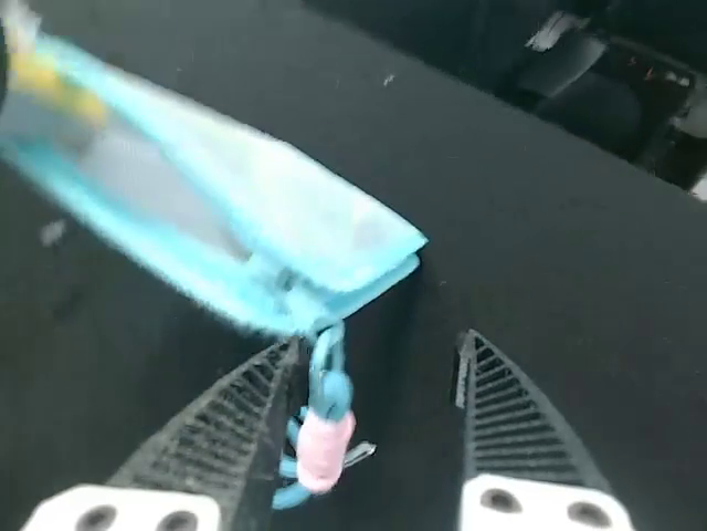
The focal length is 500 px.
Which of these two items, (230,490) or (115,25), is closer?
(230,490)

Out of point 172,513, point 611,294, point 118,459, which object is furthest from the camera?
point 611,294

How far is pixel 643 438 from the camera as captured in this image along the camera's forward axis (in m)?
0.26

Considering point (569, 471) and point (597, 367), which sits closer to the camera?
point (569, 471)

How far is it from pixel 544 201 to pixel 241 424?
1.007ft

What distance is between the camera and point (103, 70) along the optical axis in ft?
1.17

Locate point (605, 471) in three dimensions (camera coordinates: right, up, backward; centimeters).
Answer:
(12.6, -10.2, -24.4)

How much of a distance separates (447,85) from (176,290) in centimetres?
28.1

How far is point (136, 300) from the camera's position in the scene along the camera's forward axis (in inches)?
10.04

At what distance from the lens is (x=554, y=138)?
39.4 centimetres

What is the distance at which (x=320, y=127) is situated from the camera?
1.174 ft

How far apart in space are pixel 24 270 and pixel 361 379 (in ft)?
0.59

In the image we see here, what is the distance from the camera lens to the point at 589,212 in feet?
1.15

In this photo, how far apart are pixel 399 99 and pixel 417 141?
0.05 meters

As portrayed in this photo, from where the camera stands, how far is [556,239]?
329mm

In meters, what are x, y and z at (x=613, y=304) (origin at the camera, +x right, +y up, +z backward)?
(0.161, -0.027, -0.305)

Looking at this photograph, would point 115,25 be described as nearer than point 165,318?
No

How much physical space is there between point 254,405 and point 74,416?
158 millimetres

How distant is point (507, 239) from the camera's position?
323mm

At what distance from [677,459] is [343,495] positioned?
174 mm

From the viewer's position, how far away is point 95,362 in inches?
9.18

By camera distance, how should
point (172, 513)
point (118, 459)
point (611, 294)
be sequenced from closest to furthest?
point (172, 513) < point (118, 459) < point (611, 294)

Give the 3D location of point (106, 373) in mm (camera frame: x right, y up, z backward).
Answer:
(-110, -52, -231)
